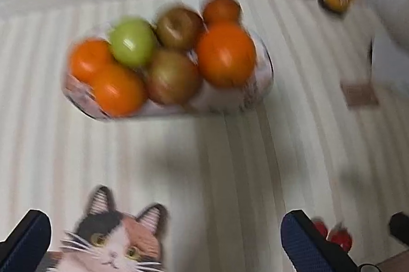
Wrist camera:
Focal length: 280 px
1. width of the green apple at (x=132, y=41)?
0.056 m
